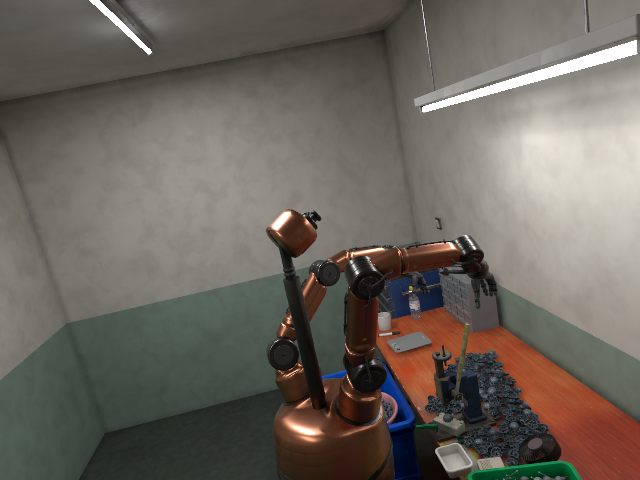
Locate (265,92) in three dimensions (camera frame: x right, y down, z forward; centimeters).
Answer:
(-41.5, -112.4, 335.4)

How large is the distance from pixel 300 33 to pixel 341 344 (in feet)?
8.107

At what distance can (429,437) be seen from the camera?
2.842 m

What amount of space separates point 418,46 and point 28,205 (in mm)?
3006

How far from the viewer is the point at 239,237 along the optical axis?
3.530 metres

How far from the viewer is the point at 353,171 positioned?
3553 mm

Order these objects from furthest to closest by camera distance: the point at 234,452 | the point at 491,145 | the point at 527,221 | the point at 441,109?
the point at 234,452 → the point at 441,109 → the point at 491,145 → the point at 527,221

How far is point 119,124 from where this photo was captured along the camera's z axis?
3.260m

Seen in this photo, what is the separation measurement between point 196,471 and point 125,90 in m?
2.737

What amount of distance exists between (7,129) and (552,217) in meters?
3.557

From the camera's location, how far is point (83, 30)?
6.905 ft

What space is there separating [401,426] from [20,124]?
325.7 cm

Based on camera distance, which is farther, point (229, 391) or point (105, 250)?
point (229, 391)

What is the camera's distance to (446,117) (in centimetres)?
264.6

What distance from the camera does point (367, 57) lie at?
3.405 metres

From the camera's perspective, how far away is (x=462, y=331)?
255.1cm

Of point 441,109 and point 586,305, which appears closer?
point 586,305

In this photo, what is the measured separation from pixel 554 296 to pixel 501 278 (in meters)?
0.456

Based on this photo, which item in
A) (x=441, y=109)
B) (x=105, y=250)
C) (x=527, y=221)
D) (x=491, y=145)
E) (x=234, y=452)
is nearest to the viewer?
(x=527, y=221)

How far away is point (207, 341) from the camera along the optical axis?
3651 mm

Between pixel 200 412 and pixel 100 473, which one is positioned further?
pixel 200 412

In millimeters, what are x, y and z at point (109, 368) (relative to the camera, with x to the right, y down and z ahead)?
(-1715, 1047, 3585)

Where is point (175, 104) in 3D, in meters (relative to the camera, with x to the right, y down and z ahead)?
(-1.079, -1.012, 3.286)
